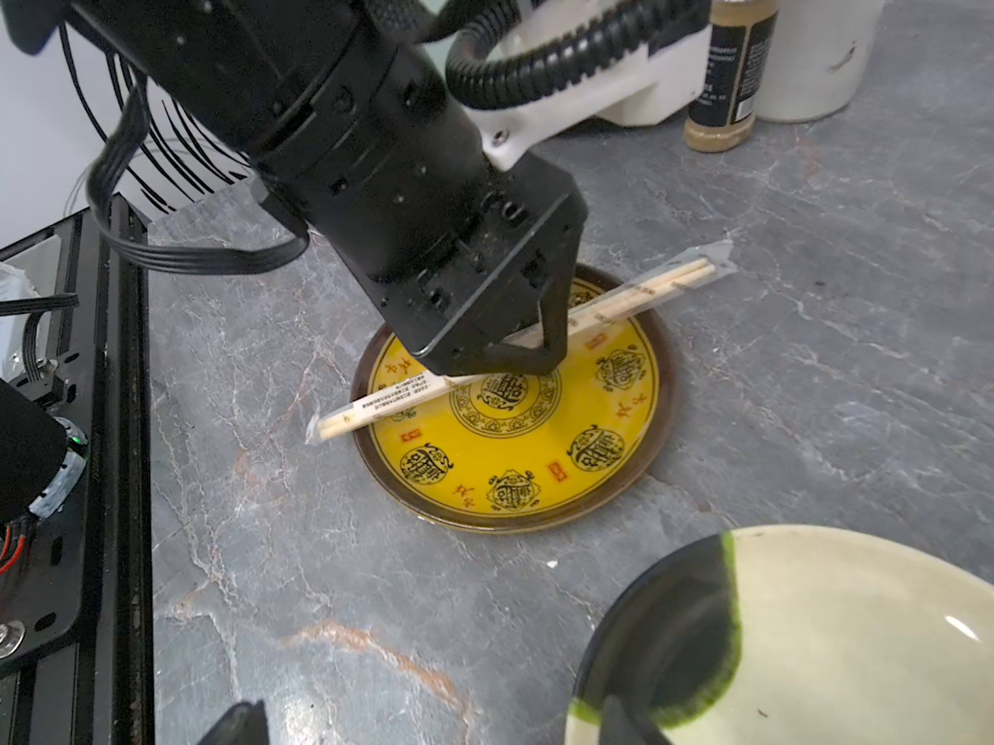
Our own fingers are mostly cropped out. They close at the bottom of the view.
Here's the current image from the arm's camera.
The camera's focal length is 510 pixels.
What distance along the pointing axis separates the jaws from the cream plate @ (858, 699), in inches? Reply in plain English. Ignoring sideways offset, the cream plate @ (858, 699) is ahead of the fingertips along the approach axis by 1.7in.
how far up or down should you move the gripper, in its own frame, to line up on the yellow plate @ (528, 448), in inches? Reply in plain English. The up/down offset of the yellow plate @ (528, 448) from the tool axis, in the tool frame, is 0.8in down.
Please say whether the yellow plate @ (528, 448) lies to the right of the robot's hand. Yes.
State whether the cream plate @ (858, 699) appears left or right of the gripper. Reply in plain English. The cream plate @ (858, 699) is positioned to the gripper's right.
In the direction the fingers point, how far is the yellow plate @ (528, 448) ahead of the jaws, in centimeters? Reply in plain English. The axial distance from the jaws to the yellow plate @ (528, 448) is 14.1cm.
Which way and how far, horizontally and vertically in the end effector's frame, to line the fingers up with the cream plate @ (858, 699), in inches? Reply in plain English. The sideways and vertical offset from the gripper's axis to the cream plate @ (858, 699) is 5.1in right and 1.9in down.
